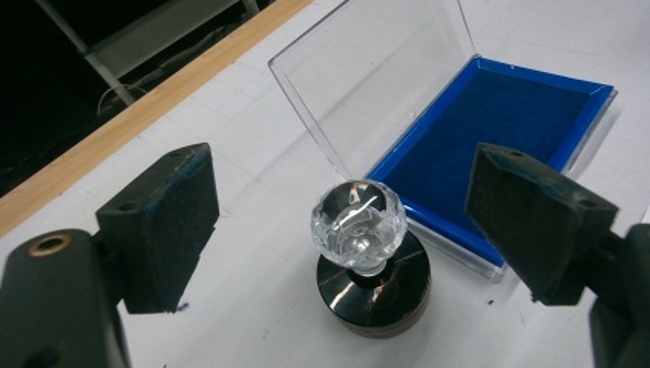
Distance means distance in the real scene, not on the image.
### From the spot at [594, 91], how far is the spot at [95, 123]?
173.3 cm

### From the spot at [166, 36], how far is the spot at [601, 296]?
175.1 cm

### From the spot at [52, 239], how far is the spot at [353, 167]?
15.4 cm

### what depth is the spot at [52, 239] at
6.4 cm

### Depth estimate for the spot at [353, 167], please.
20.0 cm

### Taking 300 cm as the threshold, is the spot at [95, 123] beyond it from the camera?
no

